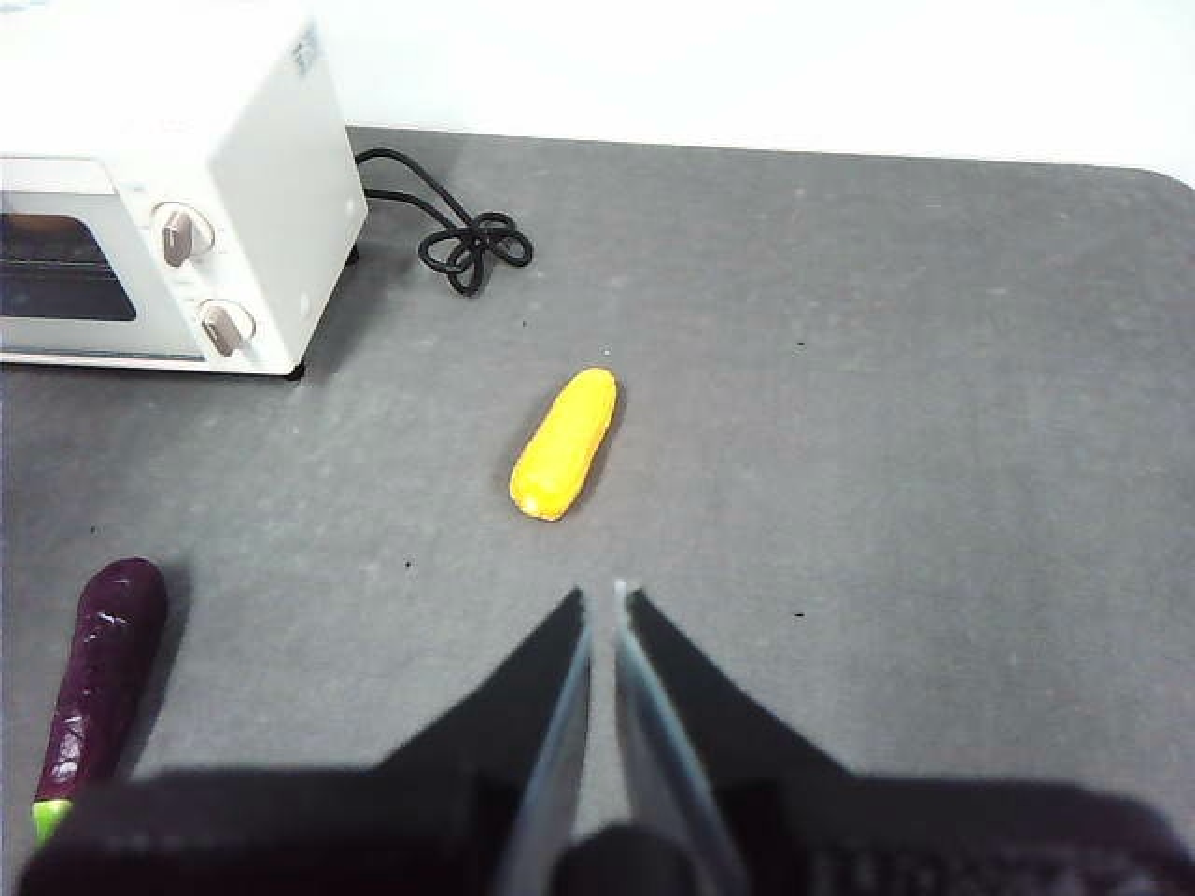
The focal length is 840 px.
The physical width of the yellow fruit comes out to 5 cm.
